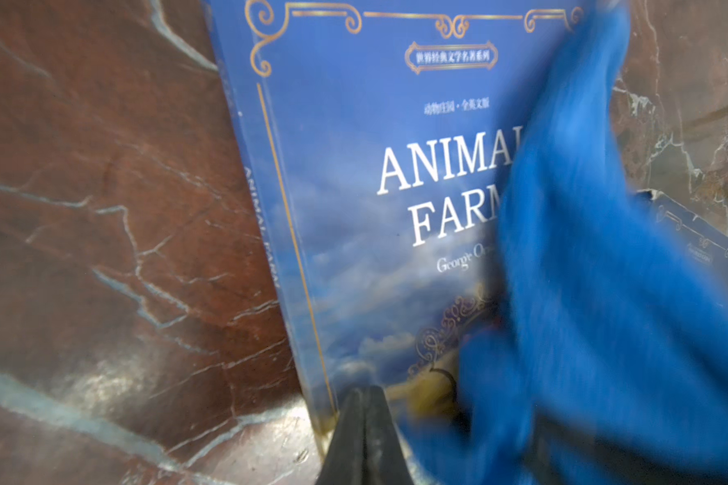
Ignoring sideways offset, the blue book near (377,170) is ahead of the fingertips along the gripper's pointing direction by 34 millimetres.
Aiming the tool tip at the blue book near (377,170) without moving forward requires 4 millimetres to the right and 66 millimetres up.
